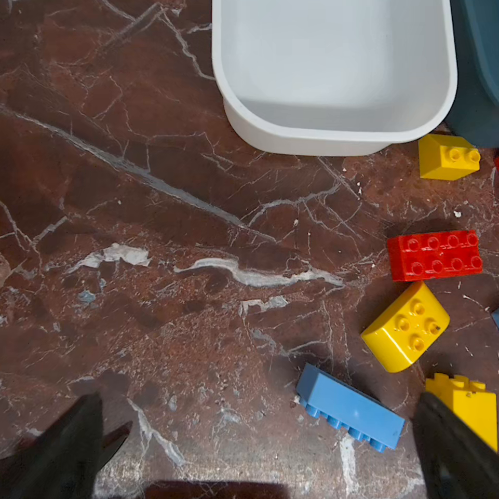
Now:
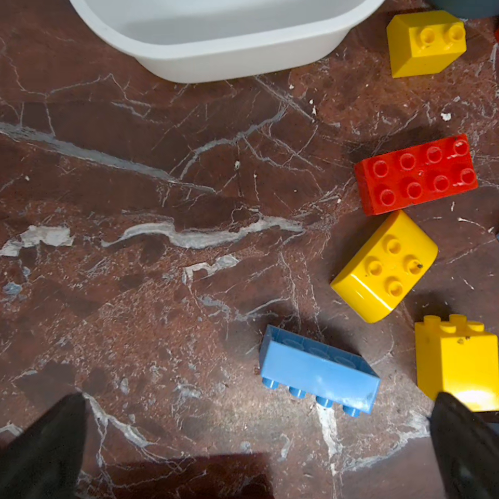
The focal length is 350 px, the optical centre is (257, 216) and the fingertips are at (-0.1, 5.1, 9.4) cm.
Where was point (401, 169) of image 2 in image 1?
[427, 248]
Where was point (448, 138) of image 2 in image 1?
[462, 230]
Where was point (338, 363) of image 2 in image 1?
[372, 400]
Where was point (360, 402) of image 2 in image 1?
[387, 438]
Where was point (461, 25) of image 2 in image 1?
[477, 151]
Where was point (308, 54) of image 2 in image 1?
[368, 150]
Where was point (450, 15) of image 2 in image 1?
[467, 142]
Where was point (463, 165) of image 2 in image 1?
[473, 253]
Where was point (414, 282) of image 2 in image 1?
[432, 341]
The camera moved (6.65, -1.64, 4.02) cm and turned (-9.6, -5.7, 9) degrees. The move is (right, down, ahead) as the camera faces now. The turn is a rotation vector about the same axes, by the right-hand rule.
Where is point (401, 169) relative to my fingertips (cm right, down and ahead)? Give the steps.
Match in image 1: (427, 248)
Lens distortion: small
Corrected for the turn = (427, 248) rotated by (9.6, 5.7, -9) degrees = (472, 158)
Shift in x = 472 − 401 = 71 px
Pixels from centre = 472 − 257 = 215 px
Depth = (focal length × move right − pixels from centre × move ahead) ÷ shift = (350 × 6.65 − 215 × 4.02) ÷ 71 = (2327.5 − 864.3) ÷ 71 = 1463.2 ÷ 71 = 20.6 cm
Right of the camera ≈ 8.6 cm
Down from the camera ≈ -2.6 cm
Offset = (right, down, depth) − fingertips = (8.6, -2.6, 20.6) − (-0.1, 5.1, 9.4) = (8.7, -7.7, 11.2) cm
Would the fingertips close on that exact spot? no
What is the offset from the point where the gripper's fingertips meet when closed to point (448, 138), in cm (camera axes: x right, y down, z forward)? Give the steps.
Match in image 1: (462, 230)
Lens distortion: small
Corrected for the turn = (462, 230) rotated by (9.6, 5.7, -9) degrees = (510, 132)
Shift in x = 510 − 448 = 62 px
Pixels from centre = 510 − 257 = 253 px
Depth = (focal length × move right − pixels from centre × move ahead) ÷ shift = (350 × 6.65 − 253 × 4.02) ÷ 62 = (2327.5 − 1017.06) ÷ 62 = 1310.44 ÷ 62 = 21.1 cm
Right of the camera ≈ 11.5 cm
Down from the camera ≈ -4.4 cm
Offset = (right, down, depth) − fingertips = (11.5, -4.4, 21.1) − (-0.1, 5.1, 9.4) = (11.6, -9.5, 11.7) cm
Would the fingertips close on that exact spot? no
